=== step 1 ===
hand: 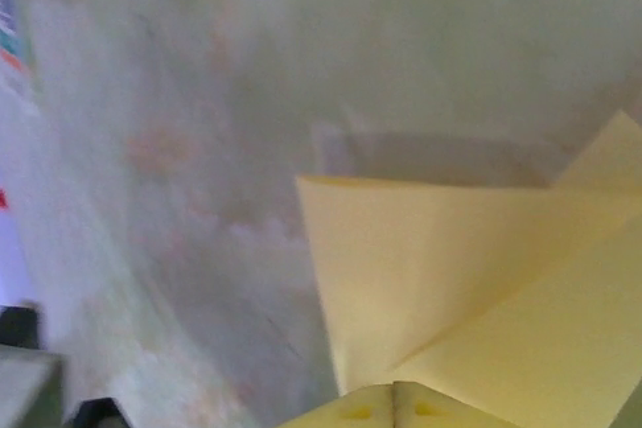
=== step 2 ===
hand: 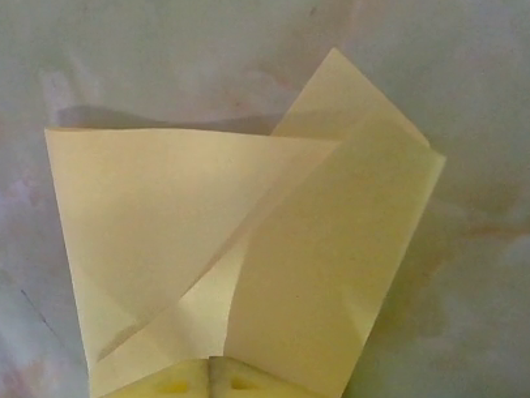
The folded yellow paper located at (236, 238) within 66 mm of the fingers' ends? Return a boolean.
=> True
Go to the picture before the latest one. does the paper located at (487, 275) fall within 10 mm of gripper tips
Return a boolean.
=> False
